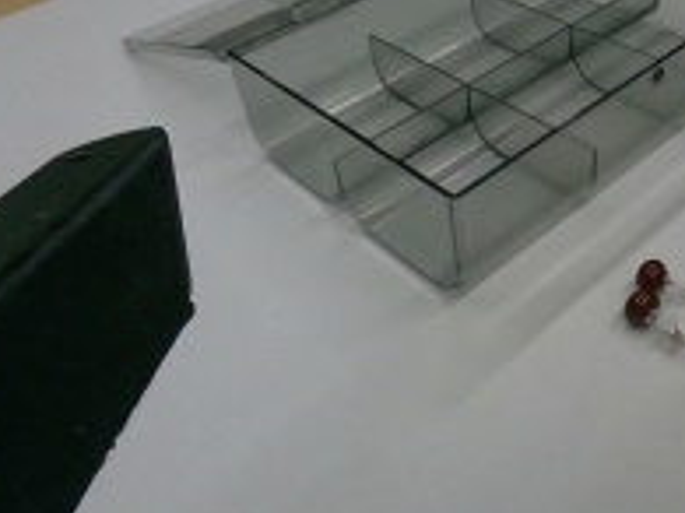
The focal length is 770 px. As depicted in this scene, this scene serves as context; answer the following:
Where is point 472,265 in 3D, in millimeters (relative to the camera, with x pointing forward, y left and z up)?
(230, -40, -3)

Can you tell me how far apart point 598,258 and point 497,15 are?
0.467ft

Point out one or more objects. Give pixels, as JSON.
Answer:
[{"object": "clear grey compartment box", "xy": [518, 117]}]

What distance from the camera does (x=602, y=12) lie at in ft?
1.004

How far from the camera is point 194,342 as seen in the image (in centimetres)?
24.7

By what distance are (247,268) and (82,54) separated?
20.0cm

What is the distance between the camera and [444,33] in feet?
1.121

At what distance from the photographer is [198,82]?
1.187ft

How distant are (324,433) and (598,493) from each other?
74 millimetres

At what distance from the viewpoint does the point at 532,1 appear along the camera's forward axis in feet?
1.189

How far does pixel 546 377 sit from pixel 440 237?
5.0 centimetres

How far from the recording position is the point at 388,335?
0.234 m

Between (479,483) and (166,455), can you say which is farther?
(166,455)

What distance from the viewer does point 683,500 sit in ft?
0.583

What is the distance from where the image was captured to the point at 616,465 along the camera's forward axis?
188 millimetres

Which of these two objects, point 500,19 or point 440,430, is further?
point 500,19

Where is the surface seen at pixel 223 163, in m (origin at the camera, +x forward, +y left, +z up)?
(0.313, 0.046, 0.038)

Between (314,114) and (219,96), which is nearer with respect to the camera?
(314,114)
